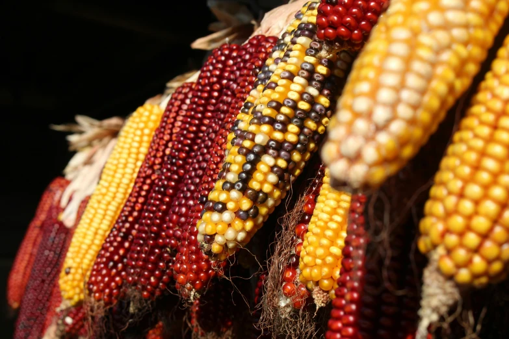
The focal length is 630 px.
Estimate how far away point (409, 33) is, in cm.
27.8
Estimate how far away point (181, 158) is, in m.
0.453
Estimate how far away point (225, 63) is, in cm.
45.7
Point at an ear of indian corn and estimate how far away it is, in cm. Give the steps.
Location: (136, 203)
Endpoints: (99, 299), (186, 82)
Apparent size = sqrt((186 - 99)^2 + (299 - 82)^2) = 234 px
Real size: about 17.3 cm
Depth = focal length * real size / apparent size = 630 * 17.3 / 234 = 46.6 cm
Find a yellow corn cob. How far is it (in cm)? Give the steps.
Location: (108, 199)
Endpoints: (63, 297), (151, 106)
Apparent size = sqrt((151 - 63)^2 + (297 - 106)^2) = 210 px
Real size: about 17.2 cm
Depth = focal length * real size / apparent size = 630 * 17.2 / 210 = 51.6 cm
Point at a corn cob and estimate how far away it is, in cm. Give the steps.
Location: (210, 164)
Endpoints: (175, 287), (249, 39)
Apparent size = sqrt((249 - 175)^2 + (287 - 39)^2) = 259 px
Real size: about 17.0 cm
Depth = focal length * real size / apparent size = 630 * 17.0 / 259 = 41.4 cm
